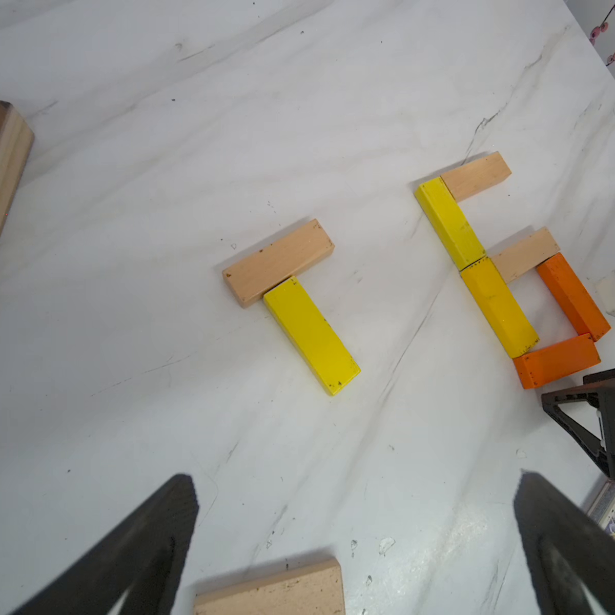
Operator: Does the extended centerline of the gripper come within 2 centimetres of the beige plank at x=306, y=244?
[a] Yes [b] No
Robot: b
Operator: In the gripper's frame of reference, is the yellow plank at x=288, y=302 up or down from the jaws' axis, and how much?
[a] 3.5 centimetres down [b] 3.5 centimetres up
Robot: a
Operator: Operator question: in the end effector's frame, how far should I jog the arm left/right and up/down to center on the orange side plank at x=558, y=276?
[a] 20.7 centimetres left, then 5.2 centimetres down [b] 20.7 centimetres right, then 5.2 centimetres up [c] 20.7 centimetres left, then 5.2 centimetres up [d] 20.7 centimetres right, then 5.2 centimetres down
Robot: d
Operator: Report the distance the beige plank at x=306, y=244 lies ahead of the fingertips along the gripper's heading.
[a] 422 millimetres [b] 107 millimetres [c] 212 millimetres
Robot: c
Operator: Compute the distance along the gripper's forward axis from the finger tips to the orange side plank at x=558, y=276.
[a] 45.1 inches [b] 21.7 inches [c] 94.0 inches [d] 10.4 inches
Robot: d
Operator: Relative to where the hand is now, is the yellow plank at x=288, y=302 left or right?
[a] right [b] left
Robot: b
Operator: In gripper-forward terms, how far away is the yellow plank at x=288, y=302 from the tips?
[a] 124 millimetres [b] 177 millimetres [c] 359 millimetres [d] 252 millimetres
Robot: b
